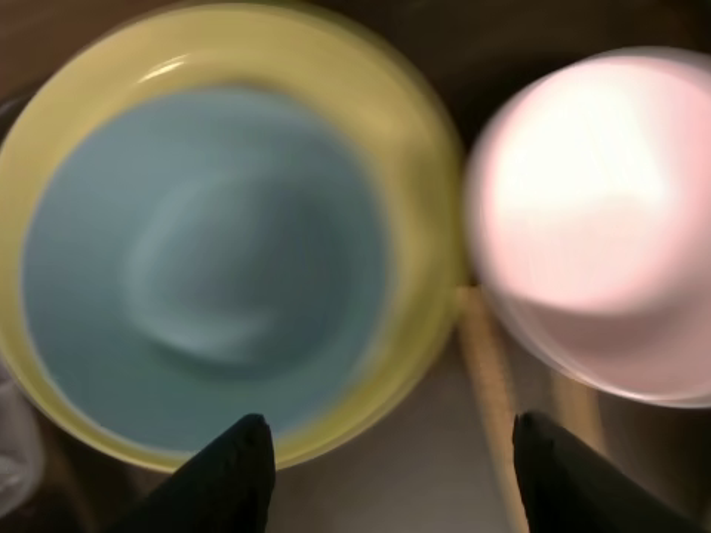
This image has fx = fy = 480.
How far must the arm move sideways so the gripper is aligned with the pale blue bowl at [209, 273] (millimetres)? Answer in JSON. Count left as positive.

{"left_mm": 74}

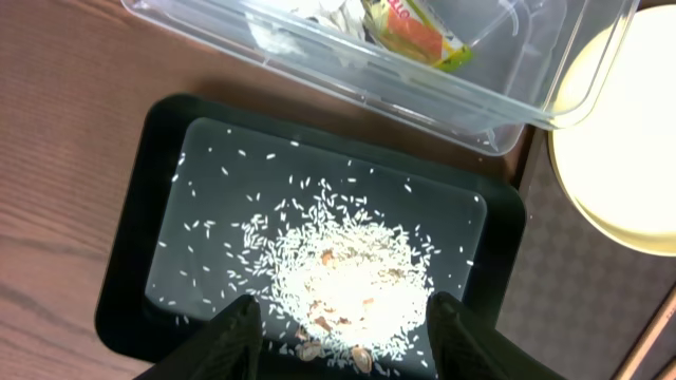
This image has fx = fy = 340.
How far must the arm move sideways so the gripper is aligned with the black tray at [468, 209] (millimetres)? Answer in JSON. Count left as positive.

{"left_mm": -102}

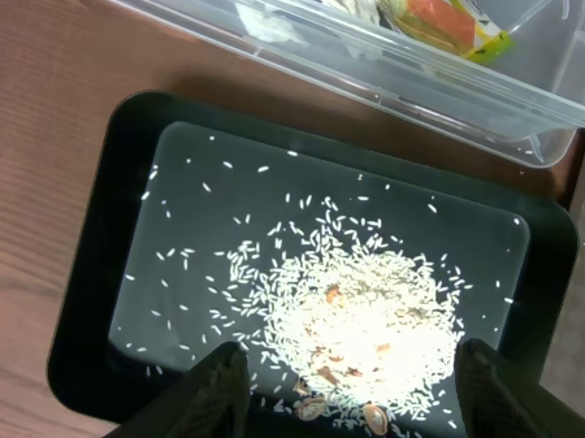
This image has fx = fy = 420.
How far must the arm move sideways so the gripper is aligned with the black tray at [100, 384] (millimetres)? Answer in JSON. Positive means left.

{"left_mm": 154}

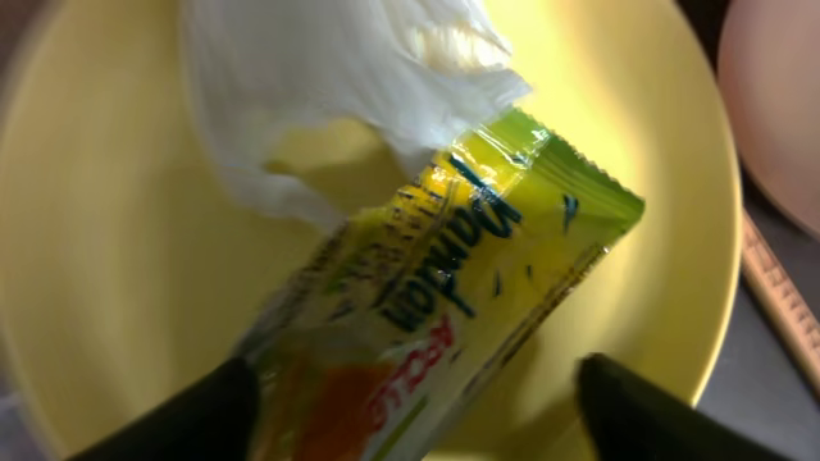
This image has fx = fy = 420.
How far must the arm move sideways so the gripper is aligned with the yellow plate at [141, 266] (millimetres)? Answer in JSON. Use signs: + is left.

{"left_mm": 81}

